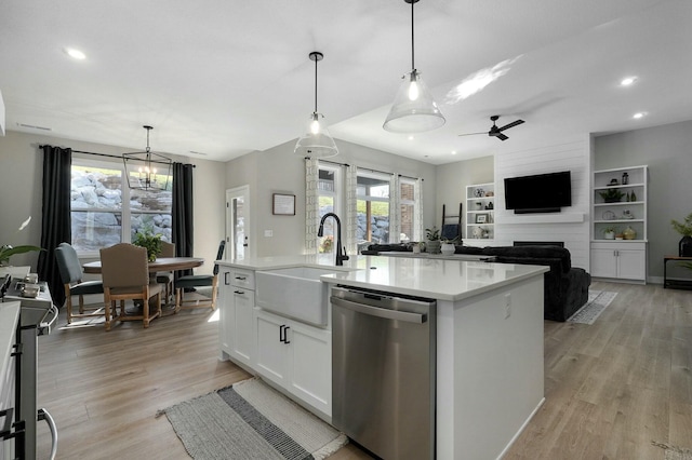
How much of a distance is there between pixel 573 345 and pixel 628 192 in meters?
5.26

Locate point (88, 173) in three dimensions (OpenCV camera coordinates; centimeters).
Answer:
(-421, -93, 540)

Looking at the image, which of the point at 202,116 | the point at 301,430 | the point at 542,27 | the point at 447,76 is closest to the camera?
the point at 301,430

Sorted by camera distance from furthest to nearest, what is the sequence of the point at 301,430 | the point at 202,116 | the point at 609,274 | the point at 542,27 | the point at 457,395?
the point at 609,274, the point at 202,116, the point at 542,27, the point at 301,430, the point at 457,395

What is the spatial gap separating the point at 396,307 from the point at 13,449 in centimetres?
151

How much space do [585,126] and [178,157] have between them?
768 cm

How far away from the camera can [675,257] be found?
5570 millimetres

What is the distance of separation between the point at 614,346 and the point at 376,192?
559 centimetres

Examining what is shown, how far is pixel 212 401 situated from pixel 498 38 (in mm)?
3308

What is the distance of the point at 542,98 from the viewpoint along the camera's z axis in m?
4.80

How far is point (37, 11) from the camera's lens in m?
2.19

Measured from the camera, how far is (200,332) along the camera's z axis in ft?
12.2

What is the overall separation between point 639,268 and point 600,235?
101 centimetres

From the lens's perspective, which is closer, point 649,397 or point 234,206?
point 649,397

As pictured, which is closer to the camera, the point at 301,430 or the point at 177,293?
the point at 301,430

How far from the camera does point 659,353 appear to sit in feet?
9.57

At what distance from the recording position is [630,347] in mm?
3092

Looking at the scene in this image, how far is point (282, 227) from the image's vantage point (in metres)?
6.21

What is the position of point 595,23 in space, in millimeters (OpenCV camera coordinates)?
(1726, -1434, 2289)

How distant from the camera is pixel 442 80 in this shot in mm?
3191

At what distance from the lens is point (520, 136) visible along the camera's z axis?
6902 mm

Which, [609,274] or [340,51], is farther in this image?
[609,274]

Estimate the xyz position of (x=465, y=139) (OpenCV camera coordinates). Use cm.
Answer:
(253, -191, 700)
